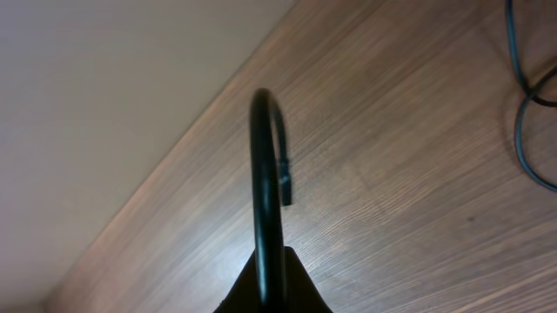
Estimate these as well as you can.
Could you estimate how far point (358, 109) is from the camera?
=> Somewhere near 41.6 centimeters.
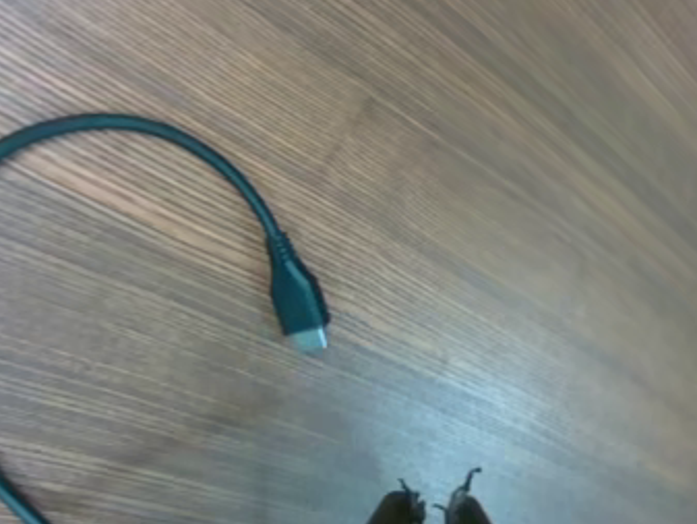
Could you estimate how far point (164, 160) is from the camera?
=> Somewhere near 27.1 centimeters.
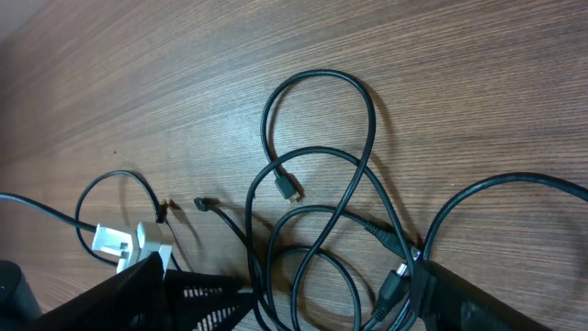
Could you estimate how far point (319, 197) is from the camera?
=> Somewhere near 27.2 centimeters.
